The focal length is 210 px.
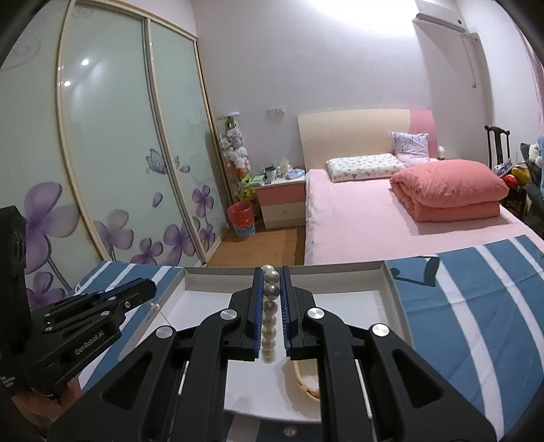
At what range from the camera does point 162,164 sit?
52.29 inches

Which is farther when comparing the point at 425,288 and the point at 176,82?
the point at 176,82

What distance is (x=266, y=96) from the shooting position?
1.844 m

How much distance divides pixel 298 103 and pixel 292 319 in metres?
2.132

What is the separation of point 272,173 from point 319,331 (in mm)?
1944

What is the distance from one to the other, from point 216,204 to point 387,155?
1753 mm

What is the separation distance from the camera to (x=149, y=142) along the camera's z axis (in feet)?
3.901

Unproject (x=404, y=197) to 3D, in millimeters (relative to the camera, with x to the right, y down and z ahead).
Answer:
(804, -139, 1083)

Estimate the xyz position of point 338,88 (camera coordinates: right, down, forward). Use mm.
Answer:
(652, -1290, 1688)

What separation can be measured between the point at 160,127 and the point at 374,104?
1.941 meters

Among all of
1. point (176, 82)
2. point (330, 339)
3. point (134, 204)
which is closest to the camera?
point (330, 339)

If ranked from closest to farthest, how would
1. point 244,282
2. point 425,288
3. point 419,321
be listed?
point 419,321 → point 425,288 → point 244,282

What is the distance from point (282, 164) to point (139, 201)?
4.456 ft

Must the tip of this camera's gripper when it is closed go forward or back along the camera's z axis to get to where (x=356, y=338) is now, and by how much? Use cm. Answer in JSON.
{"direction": "back", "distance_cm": 6.1}

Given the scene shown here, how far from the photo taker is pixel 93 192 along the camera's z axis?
76.2cm

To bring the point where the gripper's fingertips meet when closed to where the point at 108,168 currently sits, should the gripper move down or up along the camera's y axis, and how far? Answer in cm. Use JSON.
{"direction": "up", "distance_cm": 31.8}

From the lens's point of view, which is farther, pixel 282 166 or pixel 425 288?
pixel 282 166

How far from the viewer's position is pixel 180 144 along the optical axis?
149.8cm

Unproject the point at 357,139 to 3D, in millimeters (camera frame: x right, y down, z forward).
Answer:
(824, -784, 1804)

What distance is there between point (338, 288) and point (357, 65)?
86.68 inches

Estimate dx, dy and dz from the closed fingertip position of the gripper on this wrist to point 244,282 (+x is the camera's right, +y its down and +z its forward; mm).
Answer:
(-43, 60, 186)

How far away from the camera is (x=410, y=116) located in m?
1.580

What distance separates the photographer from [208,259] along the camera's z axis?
1783 mm

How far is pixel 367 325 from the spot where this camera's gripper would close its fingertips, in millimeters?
165

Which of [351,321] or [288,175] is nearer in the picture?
[351,321]

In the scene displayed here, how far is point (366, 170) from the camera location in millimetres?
1520

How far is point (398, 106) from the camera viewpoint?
1620mm
